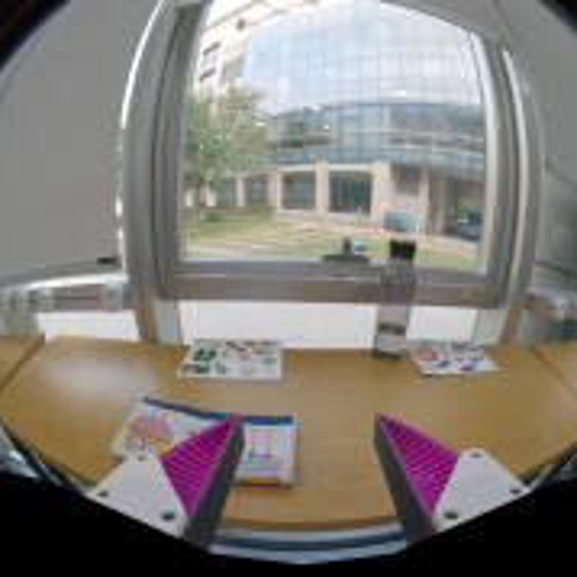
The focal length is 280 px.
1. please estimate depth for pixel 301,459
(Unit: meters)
Around 0.332 meters.
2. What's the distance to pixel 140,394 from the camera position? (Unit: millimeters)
Maybe 442 millimeters.
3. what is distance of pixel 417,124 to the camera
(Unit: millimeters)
It's about 542 millimeters away.
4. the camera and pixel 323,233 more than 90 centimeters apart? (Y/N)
N
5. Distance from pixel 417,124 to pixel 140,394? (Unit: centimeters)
Around 83.6 centimeters, point to point.
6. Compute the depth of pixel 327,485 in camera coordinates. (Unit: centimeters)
About 28.9 centimeters.
